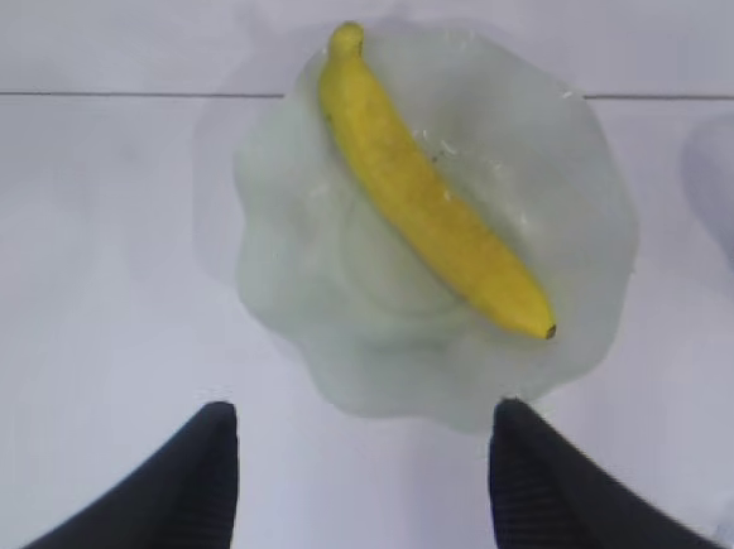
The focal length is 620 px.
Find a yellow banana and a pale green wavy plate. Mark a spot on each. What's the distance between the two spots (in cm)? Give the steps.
Yellow banana: at (430, 201), depth ≈ 33.9 cm
Pale green wavy plate: at (291, 290), depth ≈ 34.9 cm
Difference across the image ≈ 9.1 cm
Depth difference = 34.9 − 33.9 = 1.0 cm
Total distance = √(difference across the image² + depth difference²) = √(9.1² + 1.0²) = 9.2 cm
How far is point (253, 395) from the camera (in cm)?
34.1
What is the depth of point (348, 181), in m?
0.353
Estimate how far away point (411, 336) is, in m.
0.352
